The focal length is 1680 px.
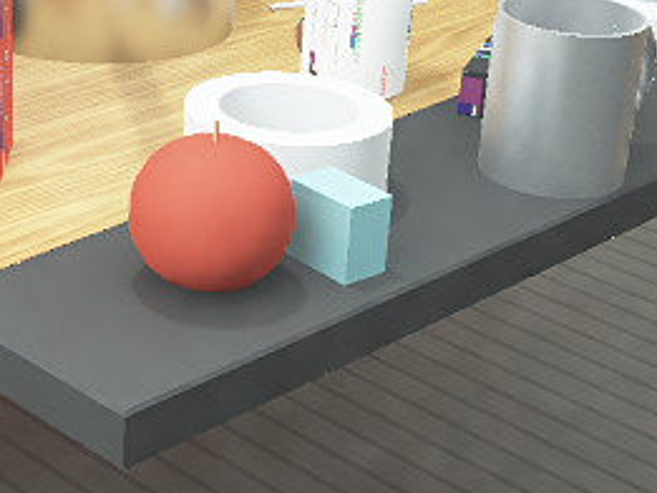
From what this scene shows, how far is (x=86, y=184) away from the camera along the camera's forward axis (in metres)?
0.902

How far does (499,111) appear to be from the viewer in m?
0.936

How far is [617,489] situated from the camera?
1.803 metres

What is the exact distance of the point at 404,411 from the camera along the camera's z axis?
1915mm

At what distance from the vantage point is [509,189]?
942mm

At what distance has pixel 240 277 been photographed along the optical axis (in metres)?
0.774
